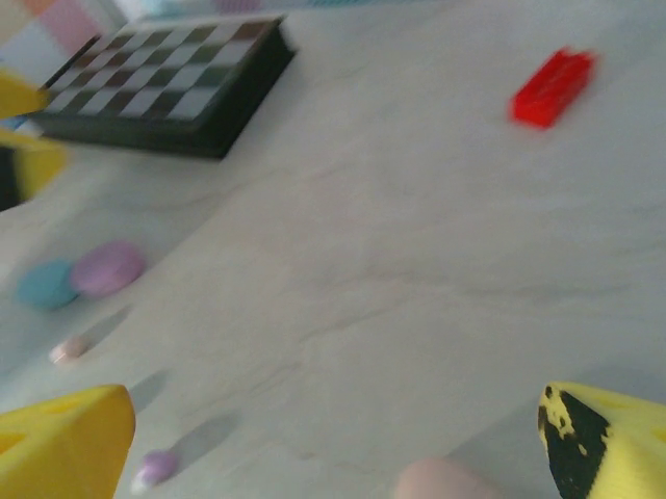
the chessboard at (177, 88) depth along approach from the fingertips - 40 cm
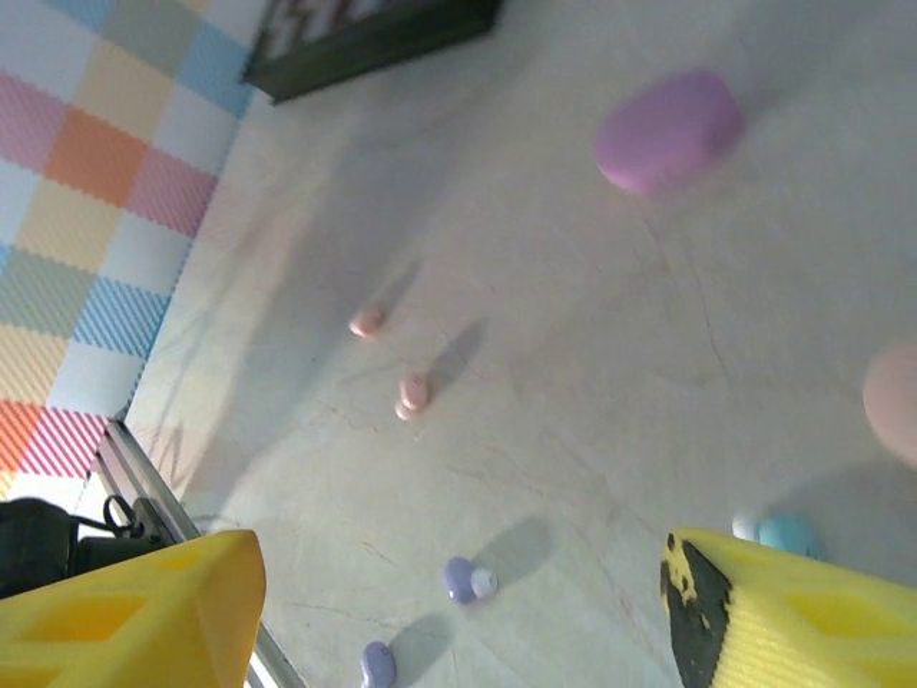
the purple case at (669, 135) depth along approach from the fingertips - 18 cm
